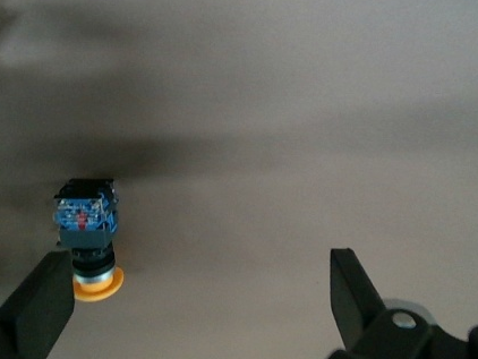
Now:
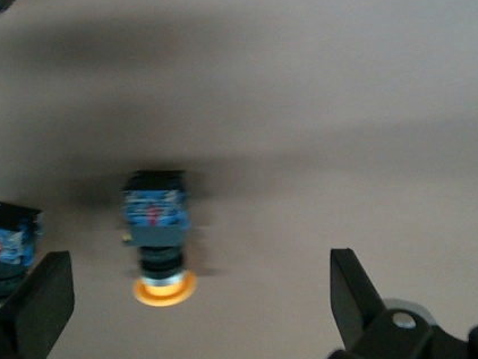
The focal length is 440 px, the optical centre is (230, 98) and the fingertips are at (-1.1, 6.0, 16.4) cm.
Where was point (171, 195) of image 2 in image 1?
[98, 203]
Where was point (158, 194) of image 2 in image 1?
[86, 202]
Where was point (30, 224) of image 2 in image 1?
out of view
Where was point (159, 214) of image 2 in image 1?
[87, 219]
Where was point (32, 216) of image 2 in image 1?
out of view
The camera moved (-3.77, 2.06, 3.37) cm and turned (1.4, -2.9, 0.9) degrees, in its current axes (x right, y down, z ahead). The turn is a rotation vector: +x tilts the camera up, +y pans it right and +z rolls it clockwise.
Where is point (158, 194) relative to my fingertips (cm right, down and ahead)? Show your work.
Match in image 1: (86, 202)
Lens distortion: small
Corrected for the turn = (86, 202) rotated by (-1.4, 2.9, -0.9) degrees = (111, 214)
Disparity in x = 111 - 158 = -47 px
Pixels from centre = 111 - 230 = -119 px
Depth = (focal length · move right - pixels from centre · move ahead) / disparity = (440 · (-3.77) - (-119) · 3.37) / (-47) = (-1658.8 - (-401.03)) / (-47) = -1257.77 / (-47) = 26.8 cm
Right of the camera = (x - centre x) · depth / focal length = (158 - 230) · 26.8 / 440 = -4.4 cm
Down from the camera = (y - centre y) · depth / focal length = (194 - 98) · 26.8 / 440 = 5.8 cm
Offset = (right, down, depth) - fingertips = (-4.4, 5.8, 26.8) - (-1.1, 6.0, 16.4) = (-3.3, -0.2, 10.4) cm
Between the fingers? no
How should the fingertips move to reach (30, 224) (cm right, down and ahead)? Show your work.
Match in image 1: out of view, so can't triangulate
Depth by eye ≈ 29.1 cm
Right of the camera ≈ -13.4 cm
Down from the camera ≈ 8.5 cm
Offset = (right, down, depth) - fingertips = (-13.4, 8.5, 29.1) - (-1.1, 6.0, 16.4) = (-12.3, 2.5, 12.7) cm
Between the fingers? no
